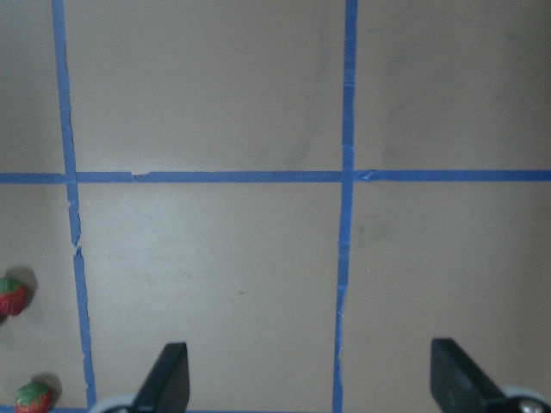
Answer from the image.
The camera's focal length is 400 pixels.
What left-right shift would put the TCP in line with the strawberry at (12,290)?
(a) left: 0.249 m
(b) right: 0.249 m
a
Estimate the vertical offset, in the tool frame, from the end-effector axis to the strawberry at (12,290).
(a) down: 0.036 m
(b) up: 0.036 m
a
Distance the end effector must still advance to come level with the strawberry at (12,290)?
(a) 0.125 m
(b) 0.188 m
b
